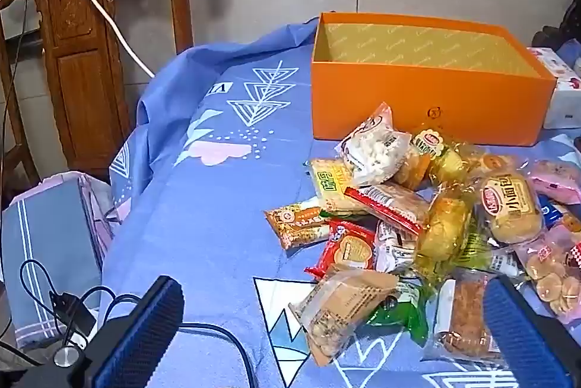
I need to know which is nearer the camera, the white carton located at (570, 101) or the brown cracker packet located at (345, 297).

The brown cracker packet, it seems.

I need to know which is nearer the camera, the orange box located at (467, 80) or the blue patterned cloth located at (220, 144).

The orange box, it seems.

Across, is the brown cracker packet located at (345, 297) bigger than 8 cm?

no

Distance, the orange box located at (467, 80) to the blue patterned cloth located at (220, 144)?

Just about 34.3 cm.

